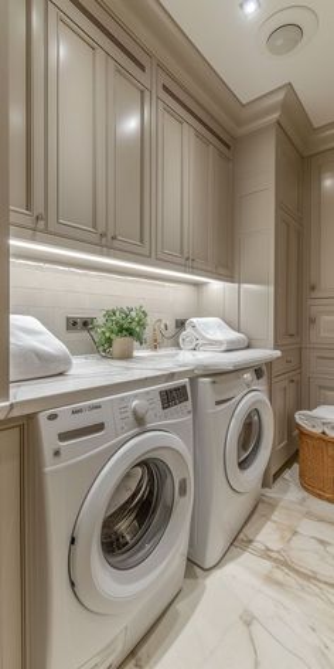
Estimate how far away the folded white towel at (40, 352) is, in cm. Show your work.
Edge pixels: (21, 314), (21, 381)
Actual span ≈ 21.5 cm
Apparent span = 381 - 314 = 67 px
Focal length ≈ 320 px
Depth = focal length * actual span / apparent span = 320 * 21.5 / 67 = 102.7 cm
